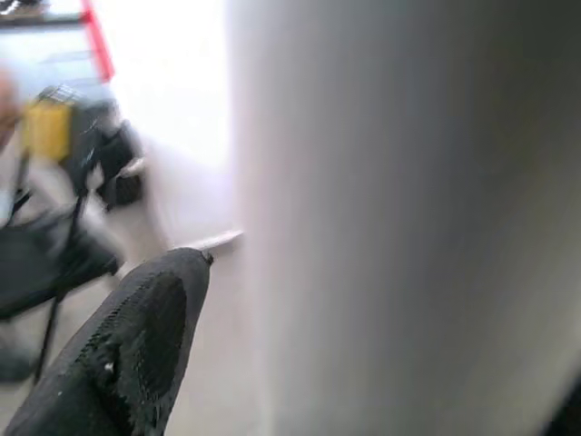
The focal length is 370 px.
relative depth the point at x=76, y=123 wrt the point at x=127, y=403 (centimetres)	81.1
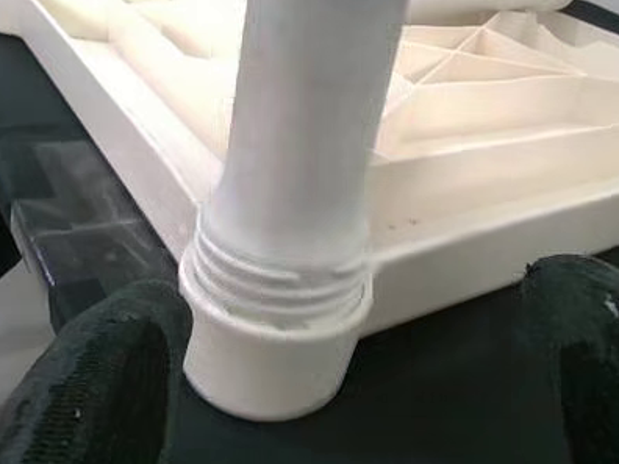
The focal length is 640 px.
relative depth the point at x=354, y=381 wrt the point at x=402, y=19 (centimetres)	6.8
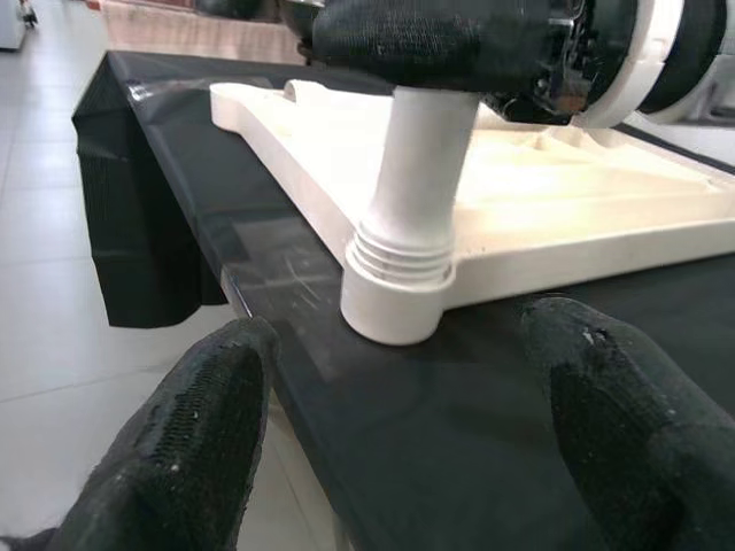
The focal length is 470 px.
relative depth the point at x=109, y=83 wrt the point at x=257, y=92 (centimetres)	20.5
